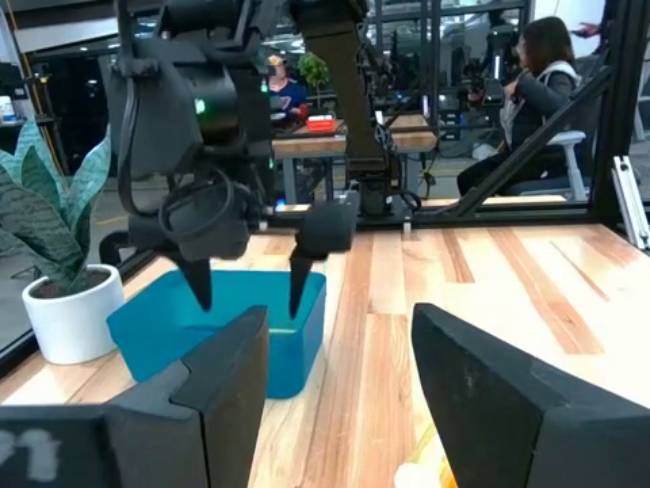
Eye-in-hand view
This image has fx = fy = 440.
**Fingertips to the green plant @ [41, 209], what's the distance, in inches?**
I estimate 14.8 in.

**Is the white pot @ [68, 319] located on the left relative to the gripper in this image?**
yes

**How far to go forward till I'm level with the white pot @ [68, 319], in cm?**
28.9 cm from the fingertips.

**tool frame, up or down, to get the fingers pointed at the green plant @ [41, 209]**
Shift down.

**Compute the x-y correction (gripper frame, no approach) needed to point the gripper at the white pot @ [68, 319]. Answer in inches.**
Move the gripper 9.8 in left and 6.3 in down.

